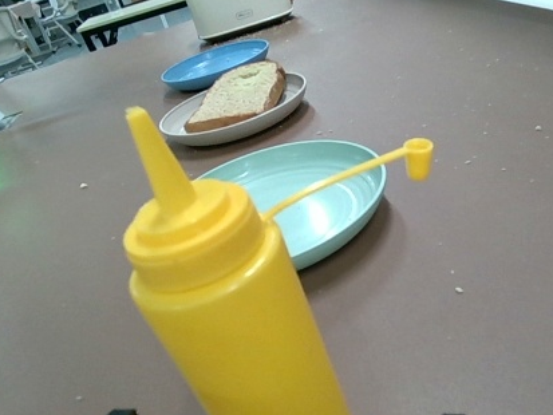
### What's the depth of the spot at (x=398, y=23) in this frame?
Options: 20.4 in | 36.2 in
36.2 in

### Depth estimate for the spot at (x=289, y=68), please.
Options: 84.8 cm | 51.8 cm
84.8 cm

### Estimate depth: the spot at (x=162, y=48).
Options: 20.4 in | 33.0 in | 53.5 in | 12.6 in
53.5 in

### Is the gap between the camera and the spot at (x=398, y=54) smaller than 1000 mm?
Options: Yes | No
Yes

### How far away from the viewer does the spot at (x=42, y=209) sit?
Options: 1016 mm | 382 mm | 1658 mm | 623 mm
623 mm

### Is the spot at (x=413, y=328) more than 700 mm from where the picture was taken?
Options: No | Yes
No

